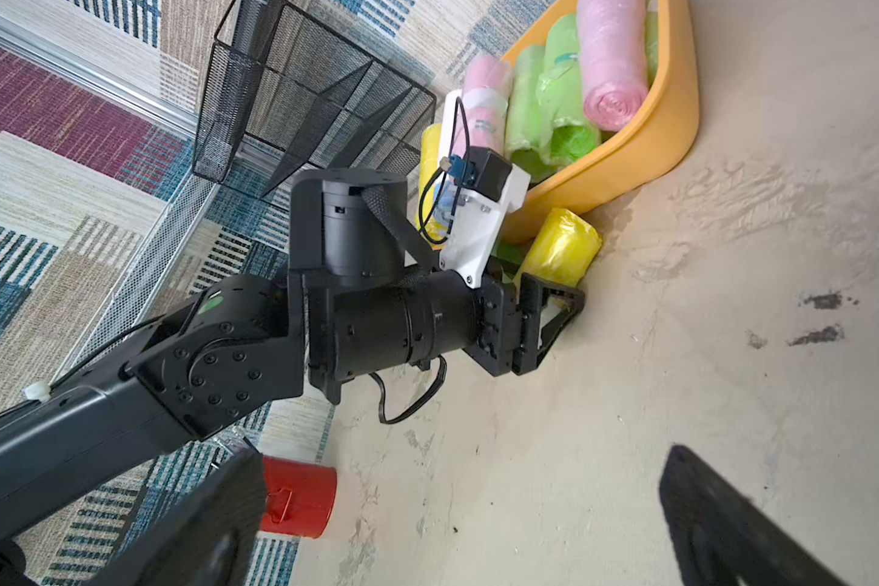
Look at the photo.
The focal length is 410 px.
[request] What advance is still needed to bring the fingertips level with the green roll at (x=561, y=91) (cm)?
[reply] The green roll at (x=561, y=91) is 29.4 centimeters ahead.
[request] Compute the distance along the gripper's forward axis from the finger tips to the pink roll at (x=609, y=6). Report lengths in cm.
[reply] 30.6 centimeters ahead.
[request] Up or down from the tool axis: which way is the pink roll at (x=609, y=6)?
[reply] Shift up.
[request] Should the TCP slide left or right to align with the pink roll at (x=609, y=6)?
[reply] Going by the photo, right.
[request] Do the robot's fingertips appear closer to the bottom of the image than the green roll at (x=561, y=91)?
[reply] Yes.
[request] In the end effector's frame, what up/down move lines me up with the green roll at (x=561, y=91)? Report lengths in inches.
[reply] Move 1.6 inches up.
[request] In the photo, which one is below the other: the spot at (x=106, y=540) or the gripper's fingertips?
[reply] In the photo, the spot at (x=106, y=540) is below the gripper's fingertips.
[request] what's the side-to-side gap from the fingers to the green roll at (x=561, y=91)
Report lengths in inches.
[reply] 3.2 inches to the right, roughly.
